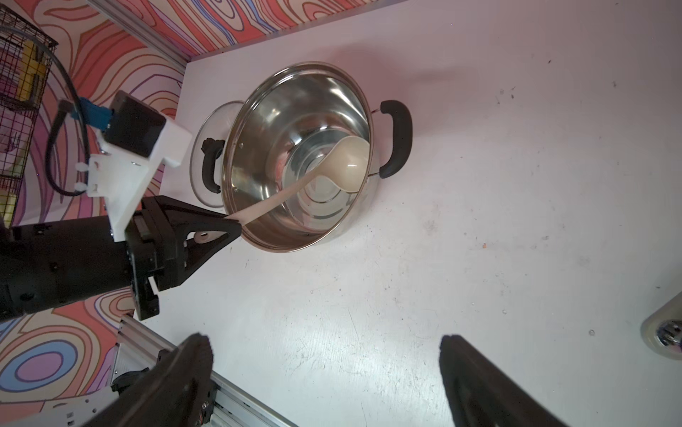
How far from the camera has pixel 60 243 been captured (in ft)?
0.548

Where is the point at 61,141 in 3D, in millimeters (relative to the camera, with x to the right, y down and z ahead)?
(-605, -150, 539)

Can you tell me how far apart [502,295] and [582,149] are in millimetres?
190

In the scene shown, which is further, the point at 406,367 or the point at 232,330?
the point at 232,330

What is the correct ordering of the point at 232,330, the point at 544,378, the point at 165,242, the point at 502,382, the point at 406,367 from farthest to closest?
the point at 232,330 > the point at 406,367 > the point at 544,378 > the point at 165,242 > the point at 502,382

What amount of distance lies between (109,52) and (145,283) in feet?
2.364

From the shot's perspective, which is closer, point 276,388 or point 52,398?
point 276,388

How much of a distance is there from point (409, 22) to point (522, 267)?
15.84 inches

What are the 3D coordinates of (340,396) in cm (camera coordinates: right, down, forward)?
(1.8, 27.1, 37.8)

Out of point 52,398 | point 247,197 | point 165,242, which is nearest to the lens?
point 165,242

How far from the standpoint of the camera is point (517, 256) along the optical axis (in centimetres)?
30.3

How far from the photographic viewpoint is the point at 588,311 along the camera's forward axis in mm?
266

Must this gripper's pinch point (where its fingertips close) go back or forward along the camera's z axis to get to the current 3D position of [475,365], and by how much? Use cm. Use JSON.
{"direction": "back", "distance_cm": 2.1}

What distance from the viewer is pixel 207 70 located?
2.184ft

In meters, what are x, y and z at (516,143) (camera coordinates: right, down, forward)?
(0.252, -0.086, 0.320)

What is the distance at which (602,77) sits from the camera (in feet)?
0.950

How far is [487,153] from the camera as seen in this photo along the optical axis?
333 millimetres

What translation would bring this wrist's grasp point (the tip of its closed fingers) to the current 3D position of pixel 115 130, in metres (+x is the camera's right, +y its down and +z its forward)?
(-0.141, -0.101, 0.061)

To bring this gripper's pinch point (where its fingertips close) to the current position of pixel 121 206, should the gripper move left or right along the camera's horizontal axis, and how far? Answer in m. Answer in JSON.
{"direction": "left", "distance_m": 0.154}

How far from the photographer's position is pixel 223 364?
493 millimetres

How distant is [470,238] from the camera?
32.9 cm

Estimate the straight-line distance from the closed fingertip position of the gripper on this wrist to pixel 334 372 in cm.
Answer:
34.9

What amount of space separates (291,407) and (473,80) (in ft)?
1.887

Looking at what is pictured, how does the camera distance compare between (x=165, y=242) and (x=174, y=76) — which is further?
(x=174, y=76)

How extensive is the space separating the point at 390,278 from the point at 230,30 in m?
0.675

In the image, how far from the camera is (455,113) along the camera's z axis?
0.359m

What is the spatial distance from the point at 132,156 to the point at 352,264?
314 millimetres
